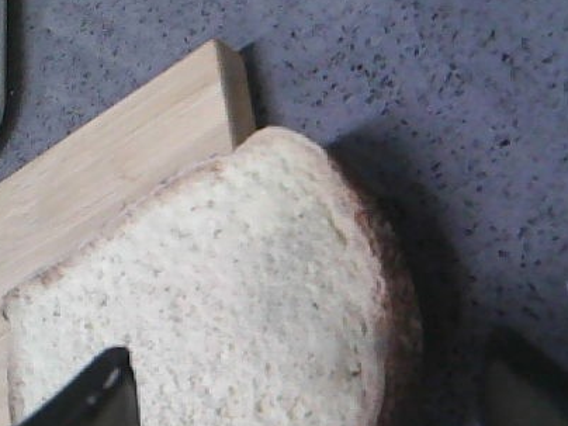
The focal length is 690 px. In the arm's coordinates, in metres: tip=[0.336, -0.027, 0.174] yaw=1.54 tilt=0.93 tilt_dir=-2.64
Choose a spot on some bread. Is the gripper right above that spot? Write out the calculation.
Bread: pixel (236, 317)
Where the gripper would land: (482, 423)
Offset right in the picture ≈ -0.051 m
Offset up in the picture ≈ 0.026 m
Picture right, in the arm's axes = (cos(yaw), sin(yaw)) = (cos(1.54), sin(1.54)) = (0.031, 1.000)
Picture up, in the arm's axes = (-sin(yaw), cos(yaw)) = (-1.000, 0.031)
Move = offset right * picture right + offset up * picture up = -0.051 * (0.031, 1.000) + 0.026 * (-1.000, 0.031) = (-0.028, -0.050) m
New position = tip + move = (0.336, -0.027) + (-0.028, -0.050) = (0.308, -0.077) m
Distance to move = sqrt((-0.028)^2 + (-0.050)^2) = 0.057 m
Lined up (within 0.02 m)? 0.057 >= 0.02, so no
